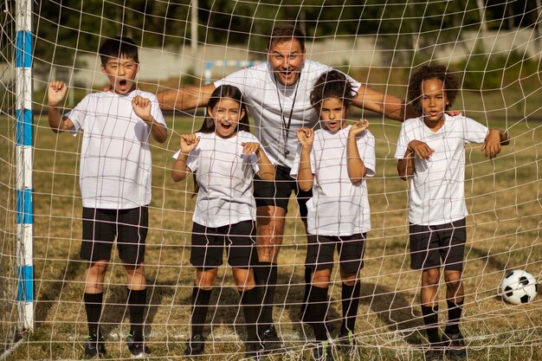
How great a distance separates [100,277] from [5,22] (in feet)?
4.98

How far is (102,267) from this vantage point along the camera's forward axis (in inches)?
176

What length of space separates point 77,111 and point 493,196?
21.9 ft

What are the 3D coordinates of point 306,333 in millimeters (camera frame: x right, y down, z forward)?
(215, 941, 4977)

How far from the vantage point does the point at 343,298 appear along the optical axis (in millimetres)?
4633

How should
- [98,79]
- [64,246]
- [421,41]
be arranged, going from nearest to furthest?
[64,246] < [98,79] < [421,41]

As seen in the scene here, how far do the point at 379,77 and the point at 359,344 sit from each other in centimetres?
2268

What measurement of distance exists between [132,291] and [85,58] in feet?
75.1

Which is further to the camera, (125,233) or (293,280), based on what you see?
(293,280)

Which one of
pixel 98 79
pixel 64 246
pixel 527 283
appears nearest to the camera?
pixel 527 283

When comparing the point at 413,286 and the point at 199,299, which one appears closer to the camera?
the point at 199,299

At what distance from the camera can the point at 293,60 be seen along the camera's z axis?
15.2 ft

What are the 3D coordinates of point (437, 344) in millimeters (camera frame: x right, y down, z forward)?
(925, 913, 4500)

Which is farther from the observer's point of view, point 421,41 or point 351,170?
point 421,41

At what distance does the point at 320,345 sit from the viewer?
4.36 meters

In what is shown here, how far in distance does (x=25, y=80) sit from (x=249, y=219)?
1.50 m

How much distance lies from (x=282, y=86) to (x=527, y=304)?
2.09 metres

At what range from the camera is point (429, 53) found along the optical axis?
23875mm

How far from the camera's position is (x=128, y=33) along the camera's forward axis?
33.4m

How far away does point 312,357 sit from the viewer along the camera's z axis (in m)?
4.34

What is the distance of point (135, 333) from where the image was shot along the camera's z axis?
4.53m

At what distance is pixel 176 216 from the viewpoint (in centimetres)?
885

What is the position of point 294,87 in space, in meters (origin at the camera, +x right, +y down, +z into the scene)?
(0.14, -0.54, 4.73)
